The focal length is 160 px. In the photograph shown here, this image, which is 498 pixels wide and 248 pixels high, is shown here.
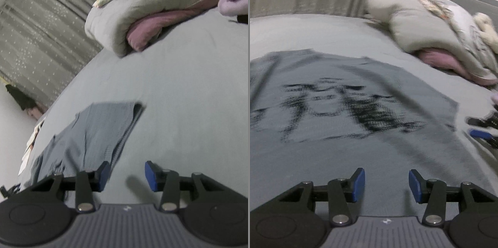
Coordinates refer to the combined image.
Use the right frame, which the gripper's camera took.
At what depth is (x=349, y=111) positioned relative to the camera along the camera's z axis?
252mm

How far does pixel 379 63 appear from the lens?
441 millimetres

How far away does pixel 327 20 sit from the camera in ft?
2.807

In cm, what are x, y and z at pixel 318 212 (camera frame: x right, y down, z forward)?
(-5.6, 8.5, 13.1)

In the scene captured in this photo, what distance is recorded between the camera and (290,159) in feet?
0.548

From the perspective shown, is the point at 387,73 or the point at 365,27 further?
the point at 365,27

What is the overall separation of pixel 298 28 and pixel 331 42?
0.959 ft

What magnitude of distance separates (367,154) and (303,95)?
0.154m

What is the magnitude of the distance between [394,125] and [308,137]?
136 millimetres

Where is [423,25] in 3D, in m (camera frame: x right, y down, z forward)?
(0.207, -0.440, 0.574)

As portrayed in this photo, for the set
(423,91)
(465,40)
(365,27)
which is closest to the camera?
(423,91)

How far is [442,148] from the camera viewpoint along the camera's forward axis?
246 millimetres

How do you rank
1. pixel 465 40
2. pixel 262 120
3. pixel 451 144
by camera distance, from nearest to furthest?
pixel 262 120
pixel 451 144
pixel 465 40

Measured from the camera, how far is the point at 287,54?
13.81 inches

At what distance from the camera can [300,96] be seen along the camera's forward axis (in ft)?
0.819

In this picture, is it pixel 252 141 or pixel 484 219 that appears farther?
pixel 252 141

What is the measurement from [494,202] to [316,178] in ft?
0.538

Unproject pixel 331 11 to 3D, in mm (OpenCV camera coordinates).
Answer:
(-632, -1597, 1767)

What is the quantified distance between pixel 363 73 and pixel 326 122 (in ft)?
0.642

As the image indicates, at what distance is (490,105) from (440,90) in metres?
0.277

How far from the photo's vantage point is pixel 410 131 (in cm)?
25.7

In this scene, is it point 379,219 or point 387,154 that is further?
point 387,154

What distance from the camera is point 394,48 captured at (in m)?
0.660
